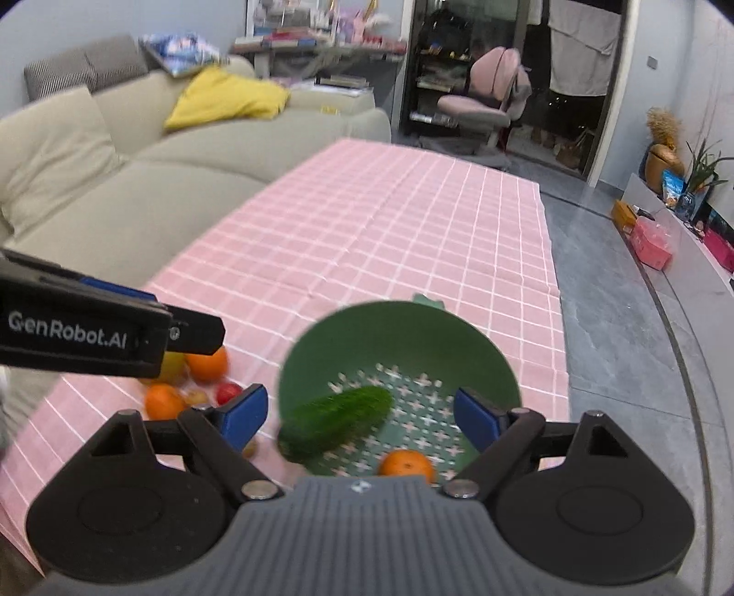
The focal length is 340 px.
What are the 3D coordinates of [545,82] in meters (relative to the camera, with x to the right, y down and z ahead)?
(1.704, -2.131, 2.338)

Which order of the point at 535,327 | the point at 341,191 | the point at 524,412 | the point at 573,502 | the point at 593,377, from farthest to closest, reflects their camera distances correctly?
the point at 593,377, the point at 341,191, the point at 535,327, the point at 524,412, the point at 573,502

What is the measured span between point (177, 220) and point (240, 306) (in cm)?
30.6

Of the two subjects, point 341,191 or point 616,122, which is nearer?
point 341,191

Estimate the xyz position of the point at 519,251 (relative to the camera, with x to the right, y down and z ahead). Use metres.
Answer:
(0.278, -0.105, 0.560)

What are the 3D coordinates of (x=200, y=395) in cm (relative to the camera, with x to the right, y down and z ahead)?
(-15.5, 8.1, 29.8)

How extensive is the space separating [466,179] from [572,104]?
111.81 inches

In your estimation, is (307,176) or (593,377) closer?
(307,176)

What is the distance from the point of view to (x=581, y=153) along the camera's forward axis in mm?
2535

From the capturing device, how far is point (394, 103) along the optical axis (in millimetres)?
2327

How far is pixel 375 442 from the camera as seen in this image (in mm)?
301

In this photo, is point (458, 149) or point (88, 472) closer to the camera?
point (88, 472)

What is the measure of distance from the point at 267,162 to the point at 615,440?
89.5 centimetres

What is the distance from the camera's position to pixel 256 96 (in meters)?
1.076

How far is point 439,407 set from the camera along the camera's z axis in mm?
328

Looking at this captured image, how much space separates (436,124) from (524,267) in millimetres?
2254

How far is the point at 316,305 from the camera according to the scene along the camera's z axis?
423 mm

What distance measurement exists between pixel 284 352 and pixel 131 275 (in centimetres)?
31.3

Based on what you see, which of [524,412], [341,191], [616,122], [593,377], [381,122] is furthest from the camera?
[616,122]

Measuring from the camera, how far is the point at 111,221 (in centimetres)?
54.6

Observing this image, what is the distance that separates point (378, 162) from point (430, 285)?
48.4 cm

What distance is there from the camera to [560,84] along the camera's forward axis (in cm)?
221.9

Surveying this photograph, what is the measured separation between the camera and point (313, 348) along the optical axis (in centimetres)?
29.5
